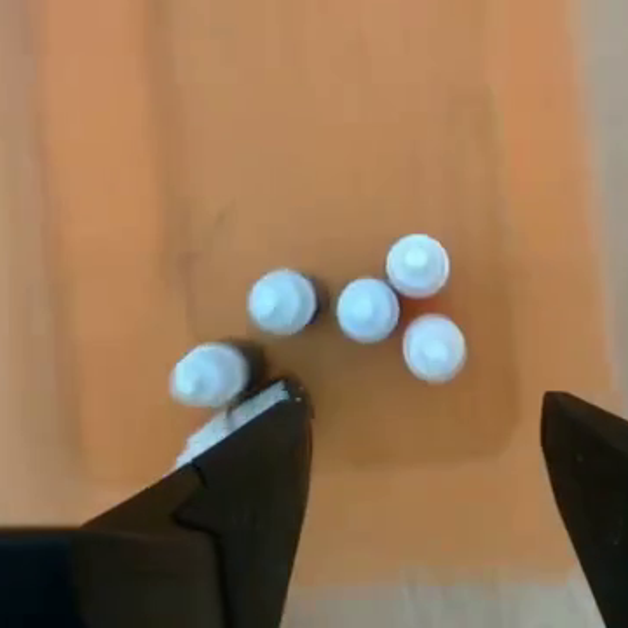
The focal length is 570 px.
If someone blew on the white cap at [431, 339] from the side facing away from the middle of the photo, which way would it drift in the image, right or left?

Left.

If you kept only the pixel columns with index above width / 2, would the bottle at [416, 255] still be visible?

Yes.

